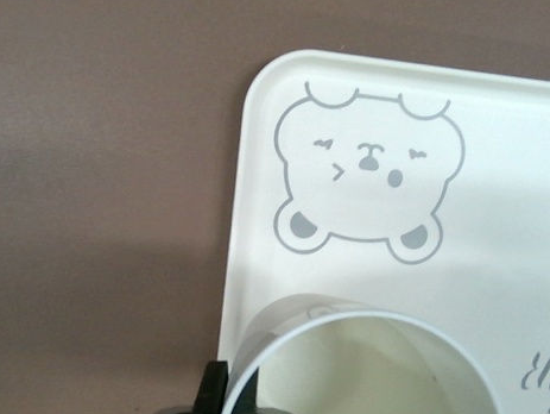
tray pixel - [542, 190]
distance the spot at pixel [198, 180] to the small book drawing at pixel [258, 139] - small book drawing not found
cup pixel - [373, 405]
